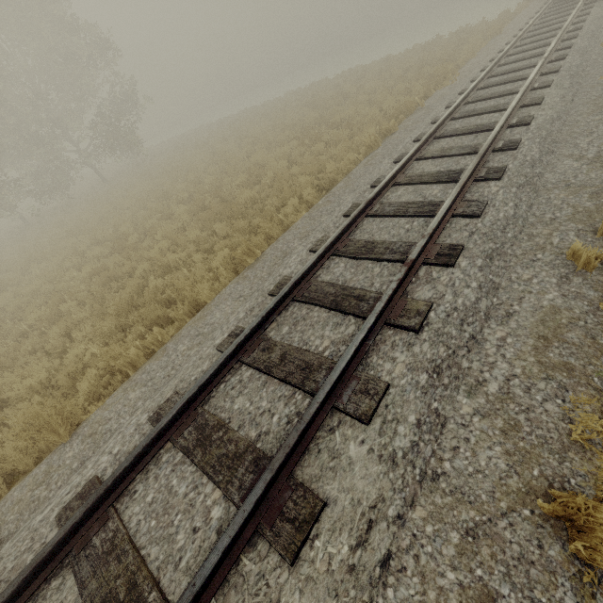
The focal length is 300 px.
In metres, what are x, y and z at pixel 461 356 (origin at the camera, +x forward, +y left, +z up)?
(3.17, -1.68, -0.58)

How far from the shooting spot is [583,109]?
6.40m

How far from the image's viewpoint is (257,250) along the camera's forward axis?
21.9 ft

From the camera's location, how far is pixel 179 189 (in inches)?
573

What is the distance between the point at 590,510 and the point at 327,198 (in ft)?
23.0

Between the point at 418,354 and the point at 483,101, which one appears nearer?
the point at 418,354

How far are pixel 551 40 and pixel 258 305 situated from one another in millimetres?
14200

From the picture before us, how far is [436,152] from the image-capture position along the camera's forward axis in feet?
22.5

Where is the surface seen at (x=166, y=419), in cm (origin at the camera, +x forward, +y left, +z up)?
(348, 156, -136)

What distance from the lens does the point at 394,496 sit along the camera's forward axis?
246 cm

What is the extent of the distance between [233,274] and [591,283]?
19.6 feet

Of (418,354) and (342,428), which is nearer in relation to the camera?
(342,428)

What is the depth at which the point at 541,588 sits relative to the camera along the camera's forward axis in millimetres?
1920

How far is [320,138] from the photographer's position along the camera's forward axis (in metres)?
12.4

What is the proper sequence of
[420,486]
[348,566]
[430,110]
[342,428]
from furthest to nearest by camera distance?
[430,110], [342,428], [420,486], [348,566]

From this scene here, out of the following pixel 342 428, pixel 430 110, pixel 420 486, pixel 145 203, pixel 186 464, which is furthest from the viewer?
pixel 145 203

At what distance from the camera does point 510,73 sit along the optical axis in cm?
952

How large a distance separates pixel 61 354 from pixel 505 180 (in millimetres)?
10045

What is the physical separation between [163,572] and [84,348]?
5.40m

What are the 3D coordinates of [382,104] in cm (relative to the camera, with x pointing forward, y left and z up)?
(1362, -364, 892)

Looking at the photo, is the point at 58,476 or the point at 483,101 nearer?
the point at 58,476
